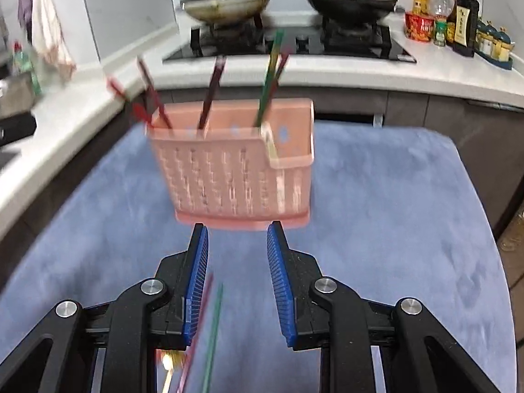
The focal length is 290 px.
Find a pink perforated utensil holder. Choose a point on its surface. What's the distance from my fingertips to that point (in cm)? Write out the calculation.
Where the fingertips would meet: at (239, 240), depth ≈ 12.9 cm
Pink perforated utensil holder: at (221, 175), depth ≈ 31.9 cm
Ahead = object depth - fingertip depth = 31.9 - 12.9 = 19.0 cm
Right of the fingertips ≈ -1.9 cm
Down from the fingertips ≈ -2.2 cm
Total distance = sqrt(ahead^2 + right^2 + down^2) = sqrt(19.0^2 + (-1.9)^2 + (-2.2)^2) = 19.2 cm
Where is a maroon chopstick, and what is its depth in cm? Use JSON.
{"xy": [141, 65], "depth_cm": 32.9}
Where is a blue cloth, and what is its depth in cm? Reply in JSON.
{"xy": [397, 225], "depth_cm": 32.9}
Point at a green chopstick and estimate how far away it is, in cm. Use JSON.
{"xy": [218, 302], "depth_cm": 28.7}
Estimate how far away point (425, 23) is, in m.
0.794
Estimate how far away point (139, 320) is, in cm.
6.3
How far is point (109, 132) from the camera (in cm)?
65.8
